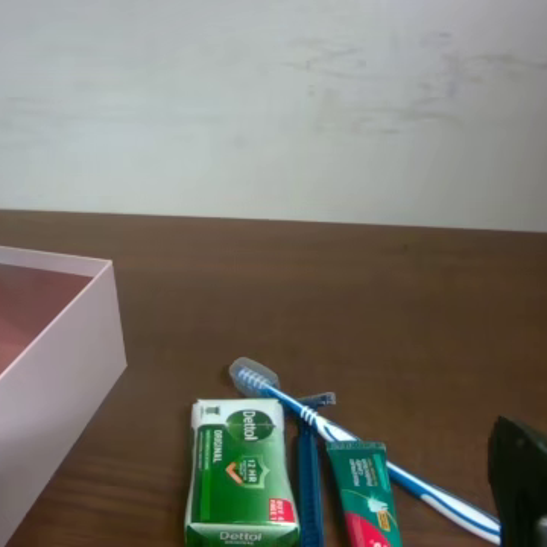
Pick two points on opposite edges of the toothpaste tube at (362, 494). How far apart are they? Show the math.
Real span ≈ 2.6 cm
Opposite edges: (341, 498), (391, 490)
Span in pixels = √((391 - 341)² + (498 - 490)²) = 51 px
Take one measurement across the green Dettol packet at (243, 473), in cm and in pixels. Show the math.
Real span ≈ 4.9 cm
Opposite edges: (192, 473), (286, 473)
Span in pixels = 286 - 192 = 94 px
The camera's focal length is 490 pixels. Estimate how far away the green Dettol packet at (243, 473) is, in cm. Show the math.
Depth = focal length × real span / span in pixels = 490 × 4.9 / 94 = 25.5 cm
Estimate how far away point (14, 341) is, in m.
0.402
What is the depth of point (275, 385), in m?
0.330
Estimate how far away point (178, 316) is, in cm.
44.2
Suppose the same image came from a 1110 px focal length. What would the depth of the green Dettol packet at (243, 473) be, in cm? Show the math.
Depth = focal length × real span / span in pixels = 1110 × 4.9 / 94 = 57.9 cm
